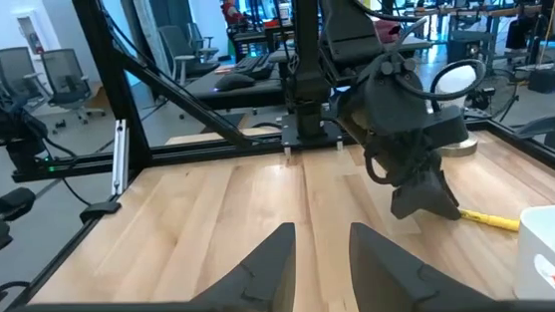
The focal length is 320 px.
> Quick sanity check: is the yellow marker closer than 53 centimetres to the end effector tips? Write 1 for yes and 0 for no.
1
